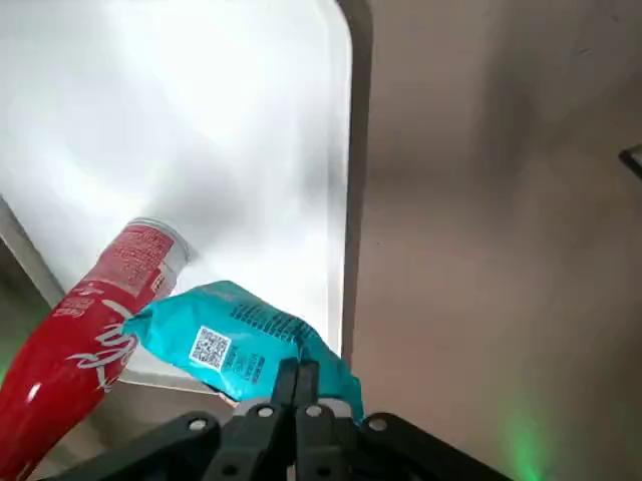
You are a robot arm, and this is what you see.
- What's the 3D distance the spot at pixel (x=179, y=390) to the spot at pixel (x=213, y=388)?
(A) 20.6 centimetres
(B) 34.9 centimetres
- B
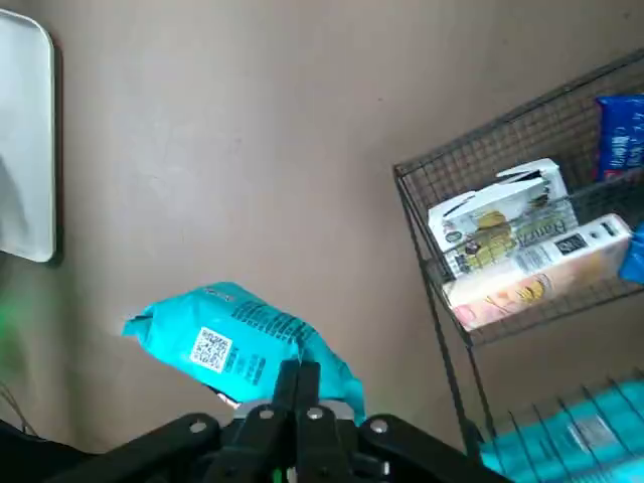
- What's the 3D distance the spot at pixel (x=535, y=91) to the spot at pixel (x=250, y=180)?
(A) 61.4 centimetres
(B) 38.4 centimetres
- B
